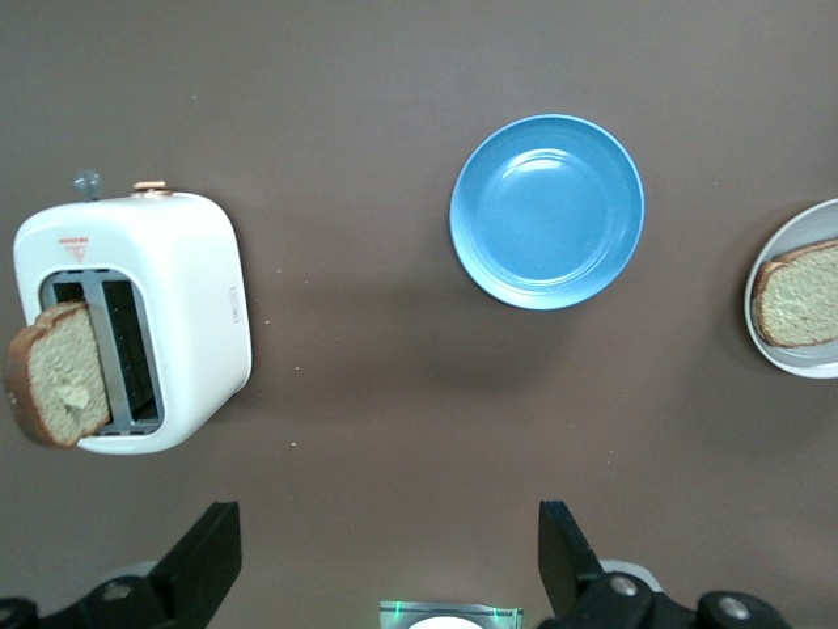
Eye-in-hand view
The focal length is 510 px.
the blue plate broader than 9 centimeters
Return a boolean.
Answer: true
